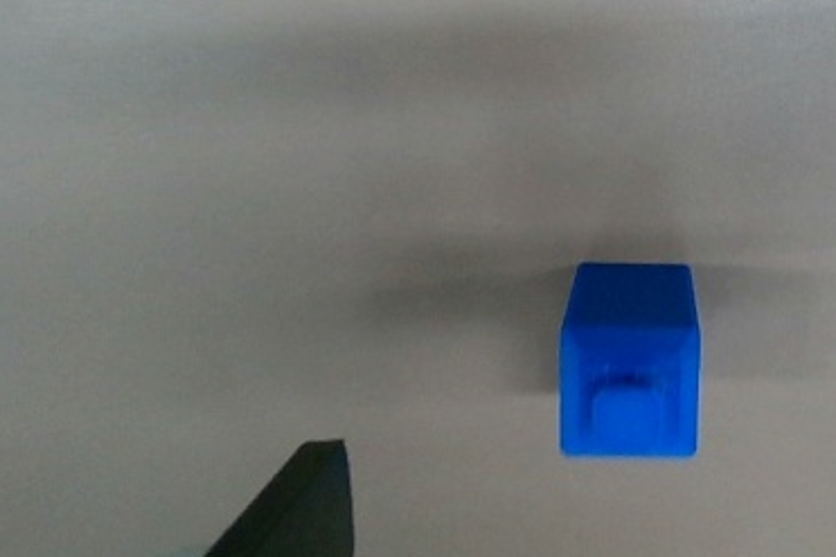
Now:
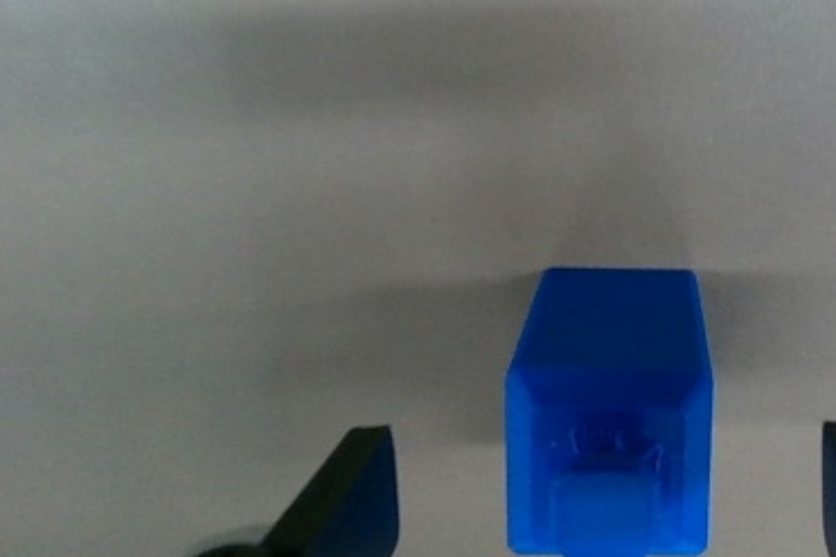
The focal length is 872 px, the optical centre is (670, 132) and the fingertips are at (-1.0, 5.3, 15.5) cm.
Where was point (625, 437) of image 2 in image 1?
[640, 371]
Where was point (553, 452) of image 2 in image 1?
[594, 380]
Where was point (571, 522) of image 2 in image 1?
[606, 426]
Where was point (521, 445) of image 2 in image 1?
[571, 377]
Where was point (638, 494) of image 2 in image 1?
[651, 407]
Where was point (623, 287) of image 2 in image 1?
[634, 273]
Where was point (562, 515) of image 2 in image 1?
[600, 421]
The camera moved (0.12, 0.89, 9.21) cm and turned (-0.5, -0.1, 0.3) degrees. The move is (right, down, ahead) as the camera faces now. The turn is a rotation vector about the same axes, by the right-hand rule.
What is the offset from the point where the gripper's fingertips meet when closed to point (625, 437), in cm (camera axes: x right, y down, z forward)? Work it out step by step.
Match in image 1: (640, 371)
Lens distortion: small
With the camera's turn undone = (640, 371) rotated by (0.5, 0.1, -0.3) degrees = (643, 363)
Disparity in y = 363 - 437 = -74 px
Pixels from centre = 363 - 132 = 231 px
Depth = (focal length * move down - pixels from centre * move ahead) / disparity = (872 * 0.89 - 231 * 9.21) / (-74) = (776.08 - 2127.51) / (-74) = -1351.43 / (-74) = 18.3 cm
Right of the camera = (x - centre x) * depth / focal length = (625 - 670) * 18.3 / 872 = -0.9 cm
Down from the camera = (y - centre y) * depth / focal length = (437 - 132) * 18.3 / 872 = 6.4 cm
From the fingertips = (right, down, depth) - fingertips = (-0.9, 6.4, 18.3) - (-1.0, 5.3, 15.5) = (0.1, 1.1, 2.8) cm
Between the fingers? no
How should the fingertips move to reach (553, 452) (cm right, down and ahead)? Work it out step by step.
Match in image 1: (594, 380)
Lens distortion: small
With the camera's turn undone = (594, 380) rotated by (0.5, 0.1, -0.3) degrees = (597, 372)
Disparity in y = 372 - 452 = -80 px
Pixels from centre = 372 - 132 = 240 px
Depth = (focal length * move down - pixels from centre * move ahead) / disparity = (872 * 0.89 - 240 * 9.21) / (-80) = (776.08 - 2210.4) / (-80) = -1434.32 / (-80) = 17.9 cm
Right of the camera = (x - centre x) * depth / focal length = (553 - 670) * 17.9 / 872 = -2.4 cm
Down from the camera = (y - centre y) * depth / focal length = (452 - 132) * 17.9 / 872 = 6.6 cm
From the fingertips = (right, down, depth) - fingertips = (-2.4, 6.6, 17.9) - (-1.0, 5.3, 15.5) = (-1.4, 1.3, 2.4) cm
Between the fingers? no
